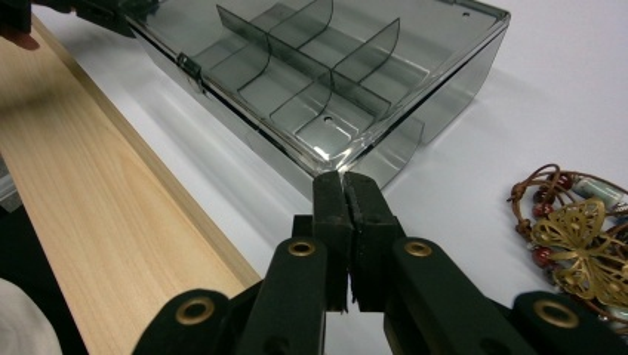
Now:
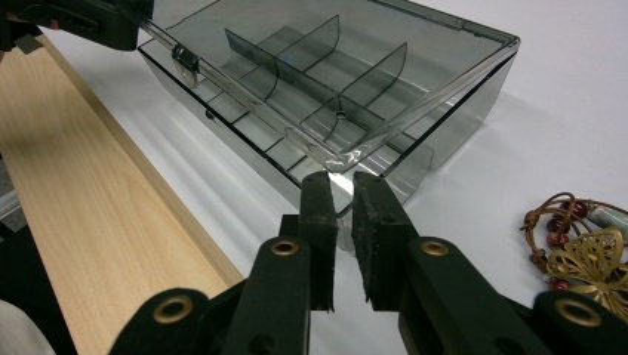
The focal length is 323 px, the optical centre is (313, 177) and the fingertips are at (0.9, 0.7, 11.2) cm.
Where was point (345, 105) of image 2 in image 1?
[339, 82]
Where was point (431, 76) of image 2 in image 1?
[423, 52]
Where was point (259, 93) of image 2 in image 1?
[252, 70]
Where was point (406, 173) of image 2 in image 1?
[396, 146]
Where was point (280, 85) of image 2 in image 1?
[272, 61]
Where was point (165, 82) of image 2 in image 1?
[155, 57]
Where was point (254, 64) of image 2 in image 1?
[246, 40]
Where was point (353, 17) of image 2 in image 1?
out of view
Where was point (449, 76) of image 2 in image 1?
[442, 53]
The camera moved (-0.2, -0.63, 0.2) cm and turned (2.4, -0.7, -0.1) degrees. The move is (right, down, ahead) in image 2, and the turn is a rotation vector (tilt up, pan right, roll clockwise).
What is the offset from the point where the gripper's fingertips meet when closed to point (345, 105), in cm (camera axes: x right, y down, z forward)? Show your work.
In image 1: (339, 82)
Lens distortion: small
Corrected for the turn = (339, 82) rotated by (-2.4, 0.7, 0.1) degrees = (343, 96)
Parallax in y = 96 - 105 = -9 px, too small to triangulate
Estimated depth ≈ 17.8 cm
Right of the camera = (x - centre x) × depth / focal length = (345 - 313) × 17.8 / 323 = 1.8 cm
Down from the camera = (y - centre y) × depth / focal length = (105 - 177) × 17.8 / 323 = -4.0 cm
Offset = (right, down, depth) - fingertips = (1.8, -4.0, 17.8) - (0.9, 0.7, 11.2) = (0.9, -4.7, 6.6) cm
Is that point where the fingertips would close? no
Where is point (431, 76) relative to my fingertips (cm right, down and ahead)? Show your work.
In image 1: (423, 52)
Lens distortion: small
Corrected for the turn = (423, 52) rotated by (-2.4, 0.7, 0.1) degrees = (426, 67)
Parallax in y = 67 - 76 = -9 px, too small to triangulate
Estimated depth ≈ 19.7 cm
Right of the camera = (x - centre x) × depth / focal length = (431 - 313) × 19.7 / 323 = 7.2 cm
Down from the camera = (y - centre y) × depth / focal length = (76 - 177) × 19.7 / 323 = -6.2 cm
Offset = (right, down, depth) - fingertips = (7.2, -6.2, 19.7) - (0.9, 0.7, 11.2) = (6.3, -6.9, 8.5) cm
Is that point where the fingertips would close? no
